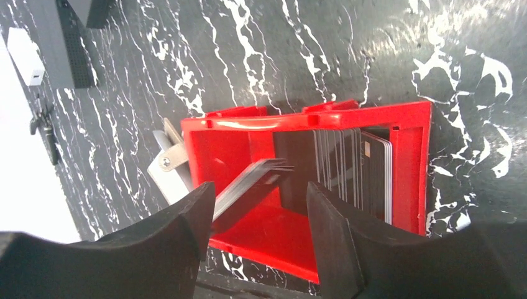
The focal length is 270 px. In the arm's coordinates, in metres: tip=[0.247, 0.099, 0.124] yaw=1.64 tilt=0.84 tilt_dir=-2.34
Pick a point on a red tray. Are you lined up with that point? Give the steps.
Red tray: pixel (277, 235)
Where the gripper would land if it went straight down: (330, 148)
Gap right in the picture ~ -0.033 m
Gap up in the picture ~ -0.080 m
Picture right, in the arm's axes = (cos(yaw), sin(yaw)) = (cos(1.64), sin(1.64)) = (-0.069, 0.998)
Picture up, in the arm's axes = (-sin(yaw), cos(yaw)) = (-0.998, -0.069)
Move = gap right * picture right + gap up * picture up = -0.033 * (-0.069, 0.998) + (-0.080) * (-0.998, -0.069) = (0.082, -0.027) m
Goal = tip + move = (0.247, 0.099) + (0.082, -0.027) = (0.329, 0.072) m
Length of the move = sqrt(0.082**2 + (-0.027)**2) = 0.086 m
Lined up (within 0.02 m)? 0.086 >= 0.02, so no
